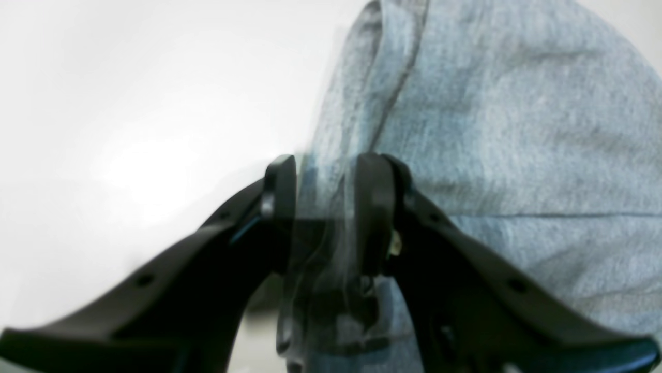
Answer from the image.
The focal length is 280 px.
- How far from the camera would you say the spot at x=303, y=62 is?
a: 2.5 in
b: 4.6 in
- b: 4.6 in
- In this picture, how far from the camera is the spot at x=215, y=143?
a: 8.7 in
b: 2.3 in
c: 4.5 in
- c: 4.5 in
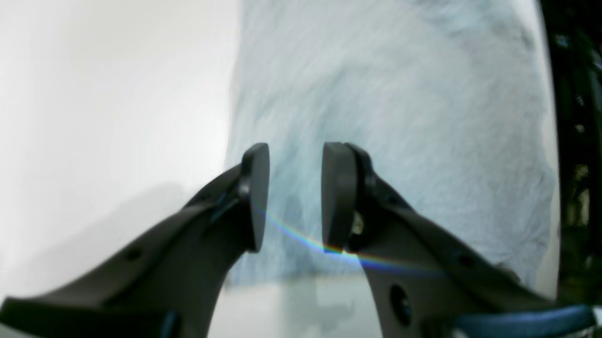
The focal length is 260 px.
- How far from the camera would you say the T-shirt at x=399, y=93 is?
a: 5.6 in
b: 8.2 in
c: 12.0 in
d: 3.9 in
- c: 12.0 in
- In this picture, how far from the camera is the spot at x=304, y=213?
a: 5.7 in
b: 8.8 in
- b: 8.8 in
